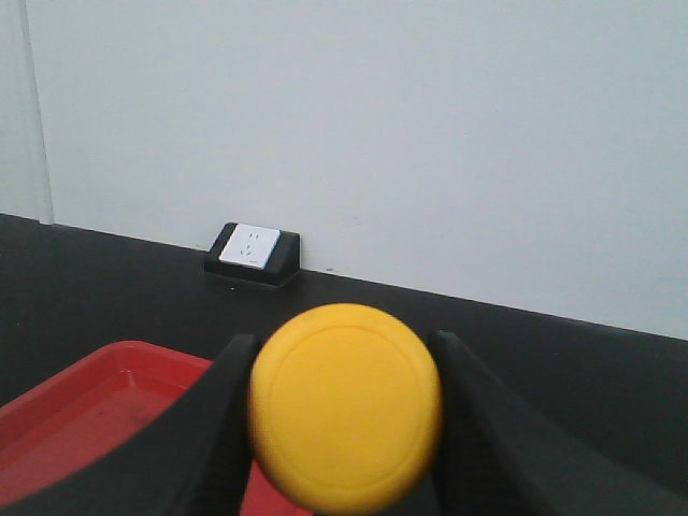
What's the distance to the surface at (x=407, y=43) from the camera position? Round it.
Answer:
Depth: 80 centimeters.
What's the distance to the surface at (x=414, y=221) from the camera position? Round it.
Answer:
Depth: 88 centimeters.
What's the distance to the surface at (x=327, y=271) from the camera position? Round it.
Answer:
Depth: 97 centimeters.
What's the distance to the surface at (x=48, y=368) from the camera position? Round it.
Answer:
Depth: 65 centimeters.
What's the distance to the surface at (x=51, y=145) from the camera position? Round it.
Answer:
Depth: 109 centimeters.
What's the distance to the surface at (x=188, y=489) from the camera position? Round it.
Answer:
Depth: 6 centimeters.
